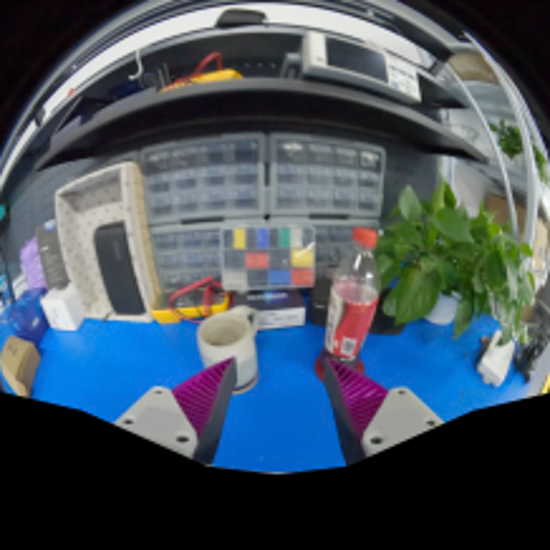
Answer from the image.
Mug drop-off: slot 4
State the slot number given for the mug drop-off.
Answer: The mug drop-off is slot 4.
Is the camera closer to point <140, 392> than to point <364, 182>? Return a boolean.
Answer: True
depth of the point at <109, 238>
Reply in plain English.
Answer: Depth: 34.6 cm.
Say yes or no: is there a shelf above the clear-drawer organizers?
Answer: Yes, a dark shelf runs above the organizers.
What is the distance between the camera and the blue tabletop at <273, 397>? Reply in plain English.
Answer: Looks like 29.6 cm.
From this vantage point, how far off is point <367, 346>? Reply in plain English.
Answer: 38.6 cm from the camera.
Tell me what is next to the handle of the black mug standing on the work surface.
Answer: The mug on the work surface is not black but a pale cream or off-white colour.
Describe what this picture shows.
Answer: A two-fingered gripper reaches over a blue work surface holding a mug, a bottle, a leafy plant and boxes, with clear-drawer organizers and a dark shelf behind.
